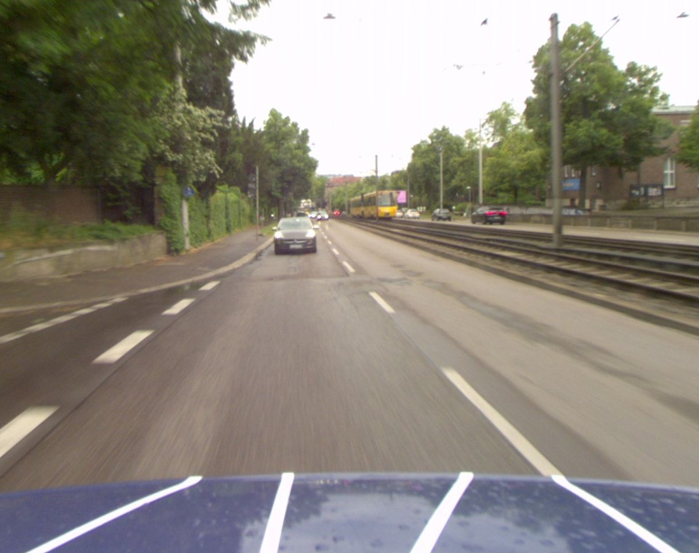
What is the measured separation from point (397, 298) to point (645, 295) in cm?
468

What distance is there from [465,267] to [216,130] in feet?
42.6

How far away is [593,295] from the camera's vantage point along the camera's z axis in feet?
33.9

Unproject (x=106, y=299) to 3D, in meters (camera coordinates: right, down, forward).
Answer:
(-5.14, 0.48, 10.67)

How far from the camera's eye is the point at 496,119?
221ft

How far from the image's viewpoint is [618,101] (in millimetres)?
42002

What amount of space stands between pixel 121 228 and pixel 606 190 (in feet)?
147

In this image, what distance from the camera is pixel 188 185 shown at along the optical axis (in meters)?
20.2

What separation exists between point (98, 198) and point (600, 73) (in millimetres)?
37819

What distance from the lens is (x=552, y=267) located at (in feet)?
50.7

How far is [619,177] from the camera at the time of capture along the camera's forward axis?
160 feet

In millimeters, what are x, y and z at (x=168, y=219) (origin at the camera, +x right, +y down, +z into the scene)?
(-6677, -2065, 18375)

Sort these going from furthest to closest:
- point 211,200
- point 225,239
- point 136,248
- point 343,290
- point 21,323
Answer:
point 225,239 → point 211,200 → point 136,248 → point 343,290 → point 21,323

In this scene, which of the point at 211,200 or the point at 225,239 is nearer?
the point at 211,200

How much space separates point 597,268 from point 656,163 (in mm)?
40379

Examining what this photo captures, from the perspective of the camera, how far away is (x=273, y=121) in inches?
2337

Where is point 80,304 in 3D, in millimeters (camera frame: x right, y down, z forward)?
(-5362, 562, 10019)

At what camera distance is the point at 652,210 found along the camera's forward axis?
162 ft

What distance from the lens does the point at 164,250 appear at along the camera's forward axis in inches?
714

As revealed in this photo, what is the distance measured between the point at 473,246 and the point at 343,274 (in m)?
8.81

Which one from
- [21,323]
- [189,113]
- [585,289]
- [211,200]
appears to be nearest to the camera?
[21,323]

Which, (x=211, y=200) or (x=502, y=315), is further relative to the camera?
(x=211, y=200)

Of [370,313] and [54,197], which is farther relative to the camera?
[54,197]
